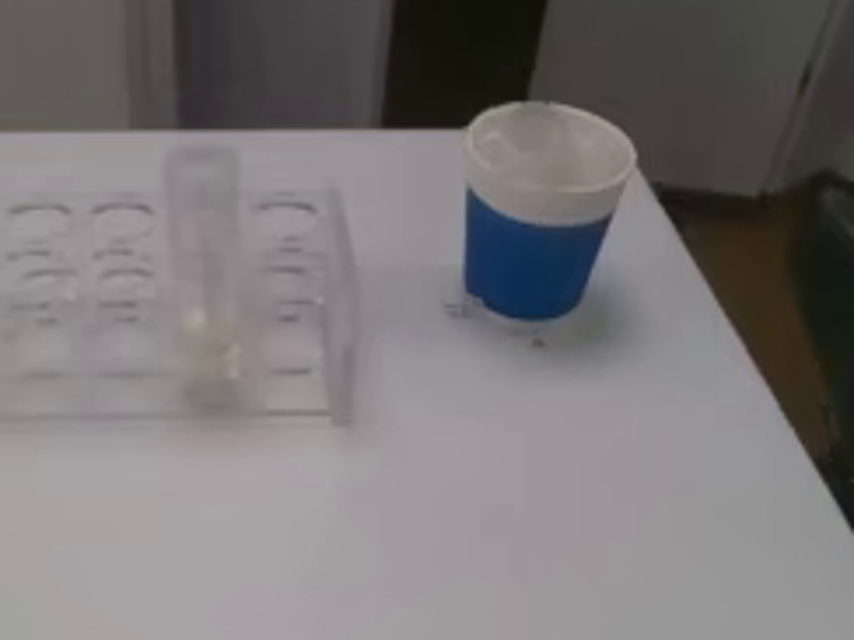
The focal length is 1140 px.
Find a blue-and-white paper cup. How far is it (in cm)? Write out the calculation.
Location: (544, 148)
Opposite edges: (551, 103), (551, 316)
Span in pixels = 316 − 103 = 213 px
Physical span ≈ 10.2 cm
Distance = focal length × physical span / span in pixels = 1140 × 10.2 / 213 = 54.6 cm
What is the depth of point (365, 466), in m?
0.488
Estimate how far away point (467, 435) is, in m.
0.505
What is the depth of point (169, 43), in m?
1.251
